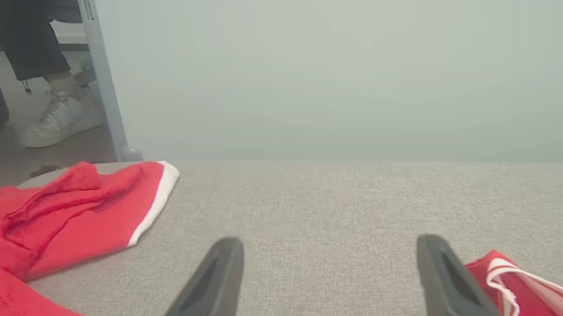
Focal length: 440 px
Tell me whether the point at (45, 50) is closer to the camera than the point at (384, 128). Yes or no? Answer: no
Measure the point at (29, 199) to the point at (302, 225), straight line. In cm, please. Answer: 22.1
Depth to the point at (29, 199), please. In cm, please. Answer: 37.2
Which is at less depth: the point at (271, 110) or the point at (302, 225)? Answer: point at (302, 225)
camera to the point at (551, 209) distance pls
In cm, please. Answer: 37.5
